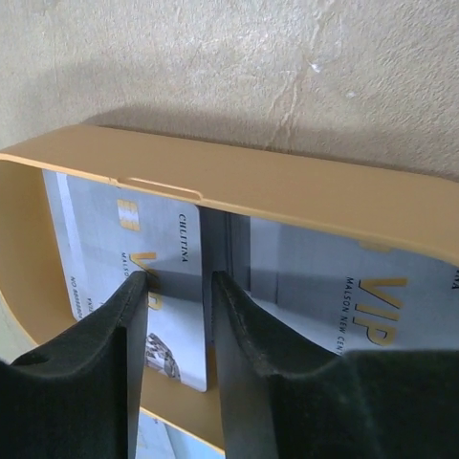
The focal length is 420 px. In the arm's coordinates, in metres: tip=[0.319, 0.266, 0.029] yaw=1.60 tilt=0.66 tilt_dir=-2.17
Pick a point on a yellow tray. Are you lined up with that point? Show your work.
Yellow tray: at (405, 210)
Going straight down, the gripper lands at: (180, 278)
Gap right in the image ≈ 0.064 m
Gap up in the image ≈ 0.048 m
Image right, in the arm's axes = (cos(yaw), sin(yaw)) = (cos(1.60), sin(1.60)) = (-0.029, 1.000)
Image up, in the arm's axes = (-sin(yaw), cos(yaw)) = (-1.000, -0.029)
Move = gap right × image right + gap up × image up = 0.064 × (-0.029, 1.000) + 0.048 × (-1.000, -0.029) = (-0.050, 0.063) m
Target = tip + move = (0.319, 0.266) + (-0.050, 0.063) = (0.269, 0.329) m
Distance to move = √((-0.050)² + 0.063²) = 0.080 m
Lined up (within 0.02 m)? 0.080 ≥ 0.02, so no
